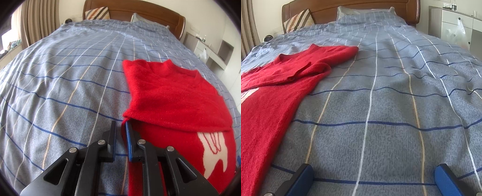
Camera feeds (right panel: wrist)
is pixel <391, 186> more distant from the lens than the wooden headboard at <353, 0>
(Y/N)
N
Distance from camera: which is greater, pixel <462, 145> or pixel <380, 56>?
pixel <380, 56>
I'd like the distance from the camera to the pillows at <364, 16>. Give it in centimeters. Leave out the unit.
130.7
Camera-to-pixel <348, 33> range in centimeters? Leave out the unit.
72.0
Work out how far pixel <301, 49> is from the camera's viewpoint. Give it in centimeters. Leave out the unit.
50.3
